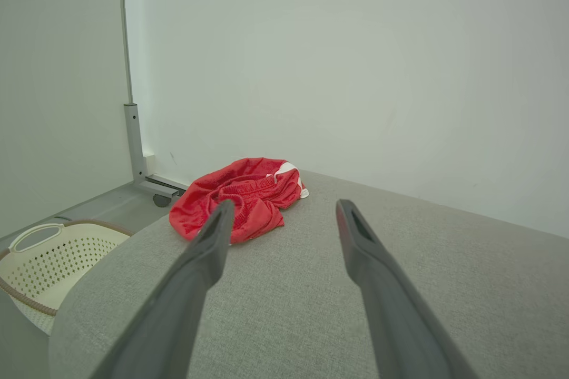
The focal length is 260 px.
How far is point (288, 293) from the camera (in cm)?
25.9
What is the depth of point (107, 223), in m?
0.654
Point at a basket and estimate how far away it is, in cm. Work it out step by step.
Pixel: (45, 263)
Edges: (15, 304), (84, 220)
Span in the image = sqrt((84 - 15)**2 + (304 - 220)**2) = 109 px
Real span ~ 23.9 cm
Depth = focal length * real span / span in the image = 260 * 23.9 / 109 = 57.0 cm
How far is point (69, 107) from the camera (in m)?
0.711
